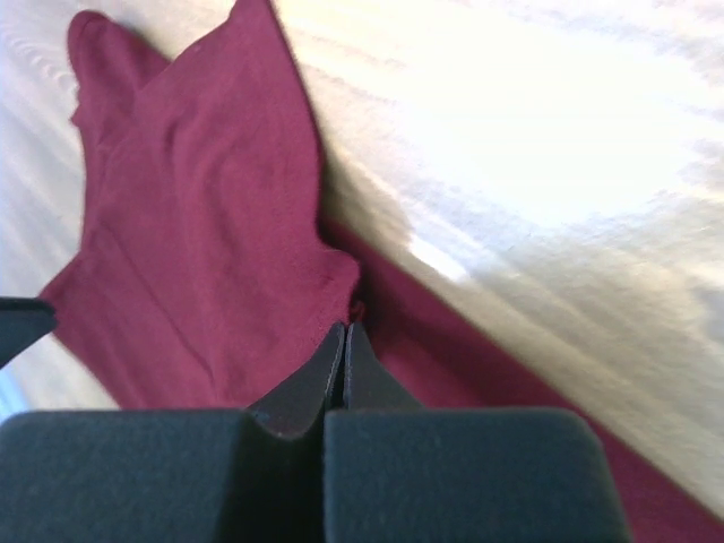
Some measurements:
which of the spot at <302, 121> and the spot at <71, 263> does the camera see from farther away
the spot at <71, 263>
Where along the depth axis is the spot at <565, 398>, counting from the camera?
13 cm
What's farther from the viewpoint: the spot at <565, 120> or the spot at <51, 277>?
the spot at <51, 277>
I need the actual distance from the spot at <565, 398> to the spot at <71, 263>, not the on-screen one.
34 cm
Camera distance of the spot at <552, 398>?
14 cm
